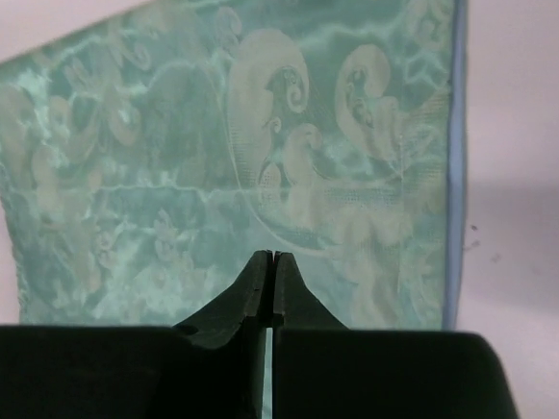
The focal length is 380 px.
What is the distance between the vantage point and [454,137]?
219 millimetres

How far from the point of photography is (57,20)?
14.83 inches

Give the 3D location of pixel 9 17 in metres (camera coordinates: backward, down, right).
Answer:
(-0.417, -0.210, -0.295)

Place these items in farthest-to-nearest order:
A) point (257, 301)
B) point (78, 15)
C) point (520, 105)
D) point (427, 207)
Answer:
point (78, 15) → point (427, 207) → point (520, 105) → point (257, 301)

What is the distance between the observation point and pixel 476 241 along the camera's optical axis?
22.3 centimetres

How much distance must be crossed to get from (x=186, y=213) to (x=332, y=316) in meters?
0.267

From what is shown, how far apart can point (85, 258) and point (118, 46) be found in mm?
228

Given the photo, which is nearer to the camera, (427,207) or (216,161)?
(427,207)

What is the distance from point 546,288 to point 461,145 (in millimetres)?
95

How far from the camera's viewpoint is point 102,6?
342mm

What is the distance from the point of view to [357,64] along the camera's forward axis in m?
0.238

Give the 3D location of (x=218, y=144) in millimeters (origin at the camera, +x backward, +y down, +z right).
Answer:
(-304, -52, -48)

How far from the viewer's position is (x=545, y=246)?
0.207m

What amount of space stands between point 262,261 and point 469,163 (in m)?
0.153

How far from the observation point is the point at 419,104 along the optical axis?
0.225m

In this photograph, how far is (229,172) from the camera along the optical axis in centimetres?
30.3

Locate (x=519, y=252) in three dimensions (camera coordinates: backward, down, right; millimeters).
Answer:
(-213, 25, 139)

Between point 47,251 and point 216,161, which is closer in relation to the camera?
point 216,161

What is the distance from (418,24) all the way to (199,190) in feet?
0.668

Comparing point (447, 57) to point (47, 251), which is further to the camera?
point (47, 251)

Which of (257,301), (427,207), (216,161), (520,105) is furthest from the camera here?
(216,161)

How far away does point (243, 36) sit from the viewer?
27.2 cm

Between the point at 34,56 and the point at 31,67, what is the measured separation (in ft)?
0.042
